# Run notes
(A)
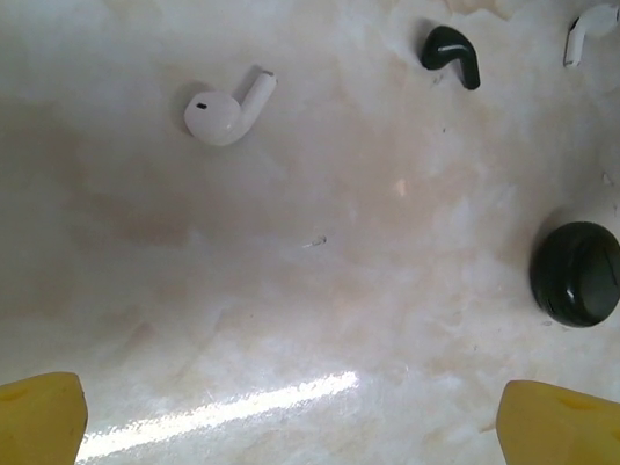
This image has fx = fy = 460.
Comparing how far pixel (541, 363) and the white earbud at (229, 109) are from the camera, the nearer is the white earbud at (229, 109).
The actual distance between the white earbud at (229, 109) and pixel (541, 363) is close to 19.2 centimetres.
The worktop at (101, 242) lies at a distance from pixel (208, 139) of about 4.2 centimetres.
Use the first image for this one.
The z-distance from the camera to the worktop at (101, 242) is 12.4 centimetres.
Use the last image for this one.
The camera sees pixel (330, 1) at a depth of 15.7 centimetres.
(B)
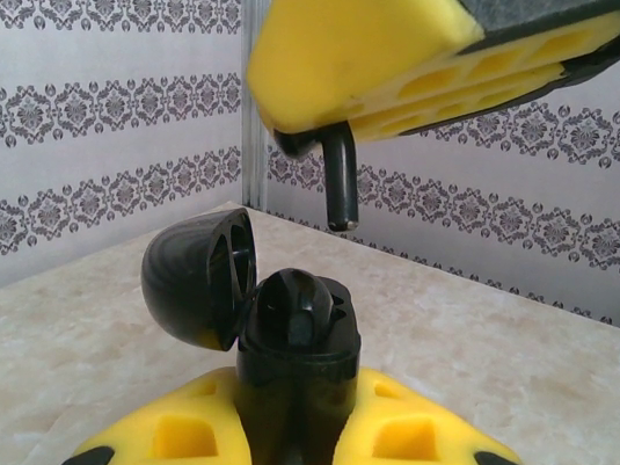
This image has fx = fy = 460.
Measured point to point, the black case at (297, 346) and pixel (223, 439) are 1.7 centimetres apart.
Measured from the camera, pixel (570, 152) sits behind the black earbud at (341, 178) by 51.4 centimetres.
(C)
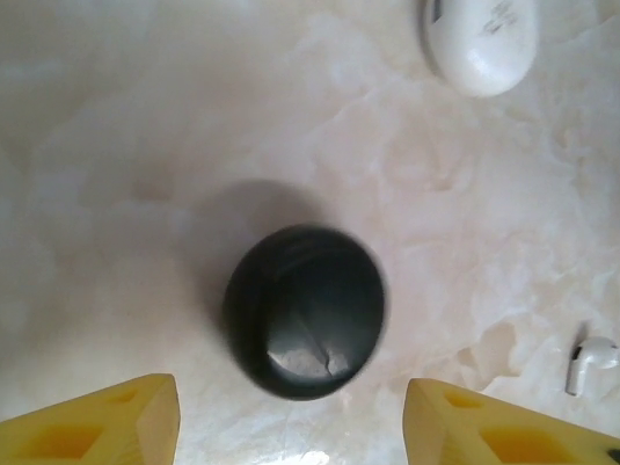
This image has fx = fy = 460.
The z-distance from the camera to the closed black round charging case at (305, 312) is 12.0 centimetres.
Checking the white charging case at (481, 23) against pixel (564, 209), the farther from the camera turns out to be pixel (564, 209).
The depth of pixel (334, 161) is 14.8 centimetres.
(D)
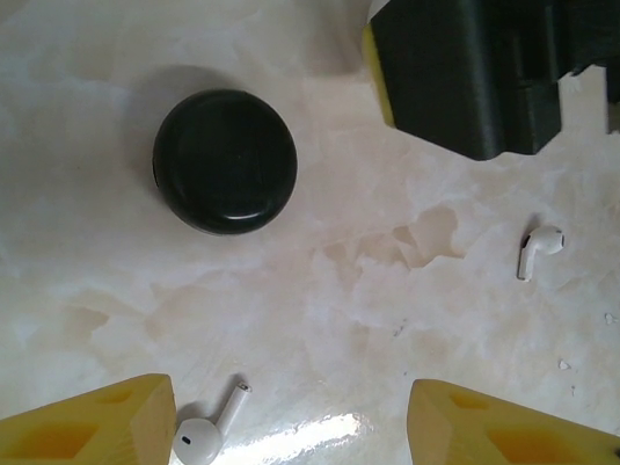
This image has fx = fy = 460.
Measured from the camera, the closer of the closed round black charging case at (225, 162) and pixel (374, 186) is the closed round black charging case at (225, 162).
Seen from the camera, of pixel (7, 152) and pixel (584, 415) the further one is pixel (584, 415).
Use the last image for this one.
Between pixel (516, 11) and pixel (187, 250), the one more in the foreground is pixel (516, 11).
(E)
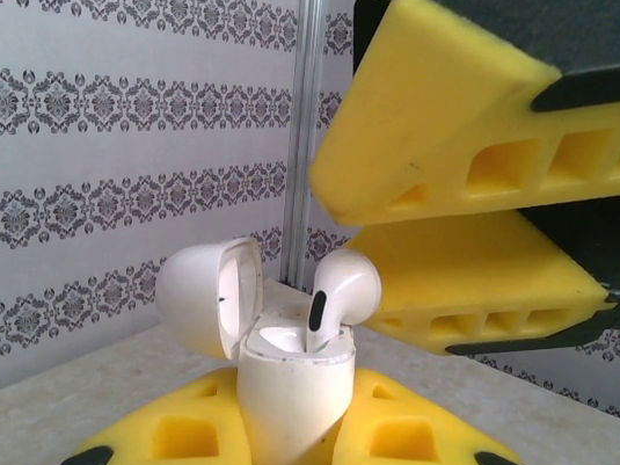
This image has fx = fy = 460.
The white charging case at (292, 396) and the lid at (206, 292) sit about 2.5 centimetres from each other.
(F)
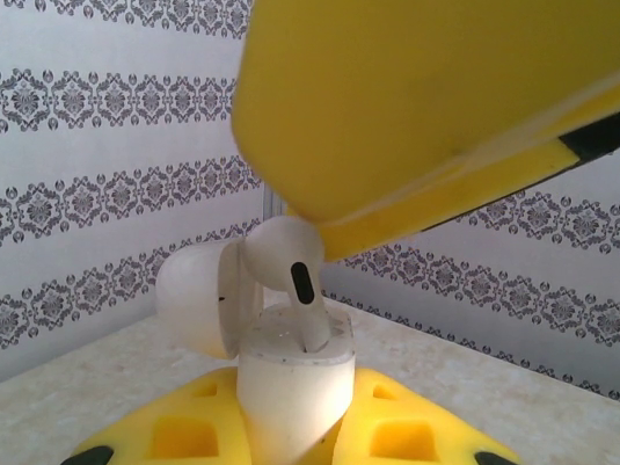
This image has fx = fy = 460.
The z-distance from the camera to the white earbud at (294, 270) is 7.9 centimetres.
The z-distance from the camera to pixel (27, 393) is 53.0 centimetres.
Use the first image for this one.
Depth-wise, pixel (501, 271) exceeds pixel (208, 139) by 7.7 centimetres.
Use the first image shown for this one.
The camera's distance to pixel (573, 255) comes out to 20.4 centimetres.
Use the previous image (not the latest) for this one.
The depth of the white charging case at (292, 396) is 7.9 centimetres.
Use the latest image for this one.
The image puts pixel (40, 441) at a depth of 46.4 centimetres.
